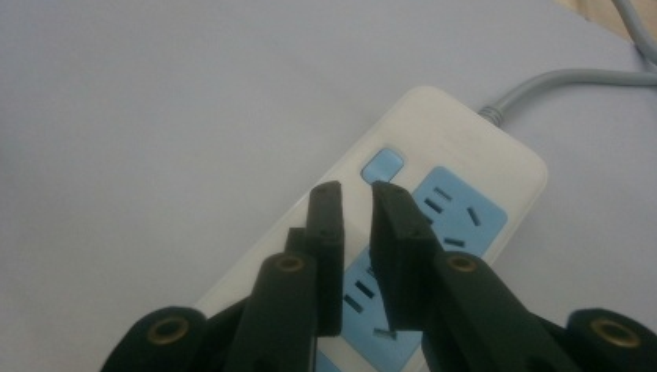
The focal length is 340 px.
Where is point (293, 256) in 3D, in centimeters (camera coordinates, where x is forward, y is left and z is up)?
(7.2, 0.8, -1.5)

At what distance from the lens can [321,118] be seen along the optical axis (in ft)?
0.594

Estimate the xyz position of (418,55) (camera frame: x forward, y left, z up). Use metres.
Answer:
(0.201, -0.053, 0.077)

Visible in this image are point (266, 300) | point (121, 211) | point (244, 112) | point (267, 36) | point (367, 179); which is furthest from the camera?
point (267, 36)

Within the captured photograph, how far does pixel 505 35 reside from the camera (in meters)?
0.211

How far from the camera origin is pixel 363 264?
0.123 metres

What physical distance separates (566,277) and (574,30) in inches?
6.27

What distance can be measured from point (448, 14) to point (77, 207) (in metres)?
0.234

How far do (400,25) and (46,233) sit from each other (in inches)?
8.56

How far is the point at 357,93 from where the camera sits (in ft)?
0.618

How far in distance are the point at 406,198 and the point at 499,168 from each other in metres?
0.071

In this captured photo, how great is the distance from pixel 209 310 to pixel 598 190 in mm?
188

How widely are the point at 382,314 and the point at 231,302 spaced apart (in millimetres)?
52

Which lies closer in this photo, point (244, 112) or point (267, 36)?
point (244, 112)

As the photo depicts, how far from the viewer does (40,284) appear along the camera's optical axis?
143mm

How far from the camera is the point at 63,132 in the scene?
0.566 feet

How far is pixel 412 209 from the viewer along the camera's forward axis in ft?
0.281

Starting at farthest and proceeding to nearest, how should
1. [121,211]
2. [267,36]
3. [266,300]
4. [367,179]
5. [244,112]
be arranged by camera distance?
[267,36] → [244,112] → [121,211] → [367,179] → [266,300]

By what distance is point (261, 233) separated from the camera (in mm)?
156

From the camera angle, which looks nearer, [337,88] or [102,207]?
[102,207]

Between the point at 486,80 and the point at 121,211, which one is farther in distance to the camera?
the point at 486,80

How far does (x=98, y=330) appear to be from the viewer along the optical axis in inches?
5.40

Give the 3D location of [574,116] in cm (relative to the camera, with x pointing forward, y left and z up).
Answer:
(18.8, -13.6, 3.8)
